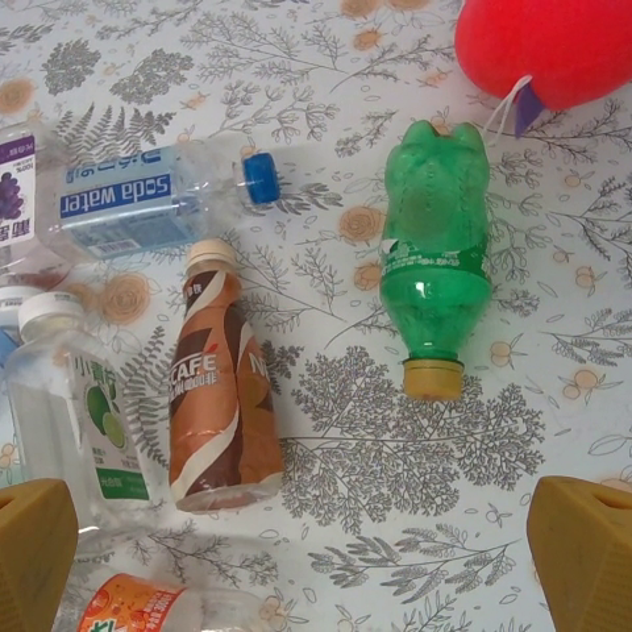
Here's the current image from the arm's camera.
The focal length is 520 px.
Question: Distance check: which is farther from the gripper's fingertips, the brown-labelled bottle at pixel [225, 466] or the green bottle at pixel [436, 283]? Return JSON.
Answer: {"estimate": "green bottle"}

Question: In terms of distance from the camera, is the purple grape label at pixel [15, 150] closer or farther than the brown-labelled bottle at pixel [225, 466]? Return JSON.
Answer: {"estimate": "farther"}

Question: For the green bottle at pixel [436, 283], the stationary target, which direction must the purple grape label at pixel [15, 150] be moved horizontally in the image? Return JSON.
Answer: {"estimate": "right"}

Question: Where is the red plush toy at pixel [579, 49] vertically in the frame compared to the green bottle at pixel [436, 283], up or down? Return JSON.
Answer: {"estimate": "up"}

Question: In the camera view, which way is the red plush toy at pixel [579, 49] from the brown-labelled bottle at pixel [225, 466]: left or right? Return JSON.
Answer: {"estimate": "right"}

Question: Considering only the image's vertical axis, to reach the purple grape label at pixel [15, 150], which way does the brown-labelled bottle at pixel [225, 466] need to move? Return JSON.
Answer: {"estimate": "up"}

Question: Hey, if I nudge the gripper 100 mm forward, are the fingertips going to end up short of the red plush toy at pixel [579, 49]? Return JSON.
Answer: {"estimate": true}

